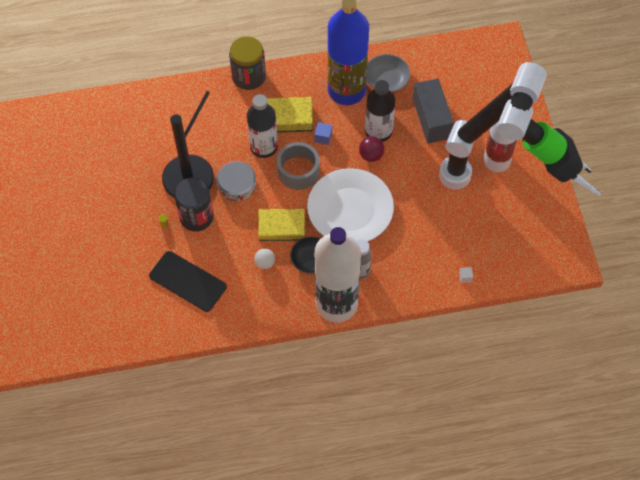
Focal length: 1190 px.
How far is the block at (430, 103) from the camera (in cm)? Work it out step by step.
Actual size: about 13.8 cm
Opposite edges: (423, 81), (442, 140)
Size in the image = sqrt((442 - 423)^2 + (140 - 81)^2) = 62 px
Distance = focal length * actual size / size in the image = 1190 * 13.8 / 62 = 264.9 cm
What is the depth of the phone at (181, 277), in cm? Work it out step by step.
Actual size: about 15.5 cm
Opposite edges: (157, 263), (218, 299)
Size in the image = sqrt((218 - 157)^2 + (299 - 263)^2) = 71 px
Distance = focal length * actual size / size in the image = 1190 * 15.5 / 71 = 259.8 cm
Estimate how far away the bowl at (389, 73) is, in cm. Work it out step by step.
Actual size: about 9.6 cm
Opposite edges: (367, 73), (409, 73)
Size in the image = 409 - 367 = 42 px
Distance = focal length * actual size / size in the image = 1190 * 9.6 / 42 = 272.0 cm
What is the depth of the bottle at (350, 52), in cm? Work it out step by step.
Actual size: about 8.3 cm
Opposite edges: (328, 52), (367, 52)
Size in the image = 367 - 328 = 39 px
Distance = focal length * actual size / size in the image = 1190 * 8.3 / 39 = 253.3 cm
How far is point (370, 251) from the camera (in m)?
2.418
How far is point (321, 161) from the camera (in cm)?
261.4
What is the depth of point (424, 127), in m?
2.624
